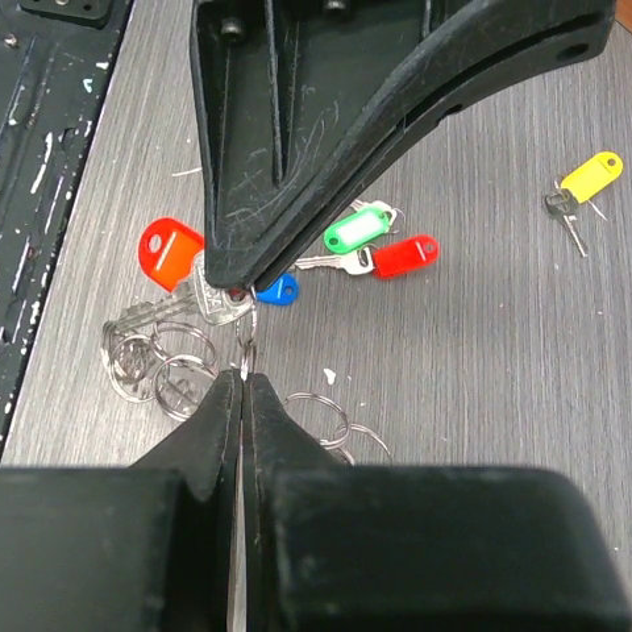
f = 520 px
width across the green key at pixel <371, 220>: 22mm
the red-tagged key at pixel <170, 244> to the blue key at pixel <285, 292> dist: 185mm
physical length of the yellow tag: 45mm
